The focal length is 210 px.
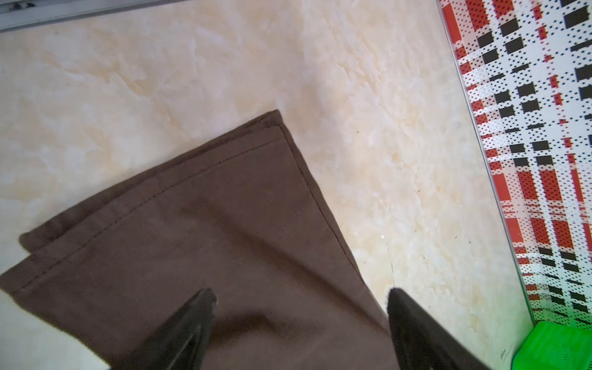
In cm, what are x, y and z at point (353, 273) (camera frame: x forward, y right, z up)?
(26.4, 6.9, -10.7)

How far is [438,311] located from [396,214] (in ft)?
0.610

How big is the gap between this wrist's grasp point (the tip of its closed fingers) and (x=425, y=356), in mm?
49

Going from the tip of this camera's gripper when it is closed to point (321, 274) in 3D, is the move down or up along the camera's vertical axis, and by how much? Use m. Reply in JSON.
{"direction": "down", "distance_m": 0.049}

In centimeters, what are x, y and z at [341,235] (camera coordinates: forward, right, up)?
(26.0, 5.3, -6.2)

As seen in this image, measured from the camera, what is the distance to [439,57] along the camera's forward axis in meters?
0.374

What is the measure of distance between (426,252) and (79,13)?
47.8 centimetres

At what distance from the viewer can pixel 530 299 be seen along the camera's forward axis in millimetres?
562

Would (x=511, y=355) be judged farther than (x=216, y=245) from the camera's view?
Yes

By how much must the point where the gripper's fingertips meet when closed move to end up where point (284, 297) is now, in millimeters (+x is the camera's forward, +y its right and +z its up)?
(127, -16, -64)

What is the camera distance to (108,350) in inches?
6.20

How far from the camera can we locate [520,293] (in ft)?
1.618

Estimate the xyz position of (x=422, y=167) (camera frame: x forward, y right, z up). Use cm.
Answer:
(34.3, 20.3, 2.3)

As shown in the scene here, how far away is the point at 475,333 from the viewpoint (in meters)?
0.398

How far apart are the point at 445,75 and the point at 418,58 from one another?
0.076 metres

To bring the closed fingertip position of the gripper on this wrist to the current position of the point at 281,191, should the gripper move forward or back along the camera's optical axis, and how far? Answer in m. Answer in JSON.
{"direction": "forward", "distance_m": 0.131}

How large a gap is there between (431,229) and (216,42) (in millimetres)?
390

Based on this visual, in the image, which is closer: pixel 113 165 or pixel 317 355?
pixel 113 165

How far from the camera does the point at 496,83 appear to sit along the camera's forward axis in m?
0.414

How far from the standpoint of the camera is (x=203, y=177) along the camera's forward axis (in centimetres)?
19.2

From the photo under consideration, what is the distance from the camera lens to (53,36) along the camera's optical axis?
153 mm

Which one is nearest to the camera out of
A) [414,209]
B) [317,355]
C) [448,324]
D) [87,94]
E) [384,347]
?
[87,94]

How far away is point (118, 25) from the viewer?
0.559 ft

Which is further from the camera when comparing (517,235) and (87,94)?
(517,235)

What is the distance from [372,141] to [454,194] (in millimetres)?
216

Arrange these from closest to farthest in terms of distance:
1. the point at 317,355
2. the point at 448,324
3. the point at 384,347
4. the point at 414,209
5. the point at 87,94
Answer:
the point at 87,94 < the point at 317,355 < the point at 384,347 < the point at 414,209 < the point at 448,324

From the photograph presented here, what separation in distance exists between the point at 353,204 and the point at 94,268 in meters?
0.257
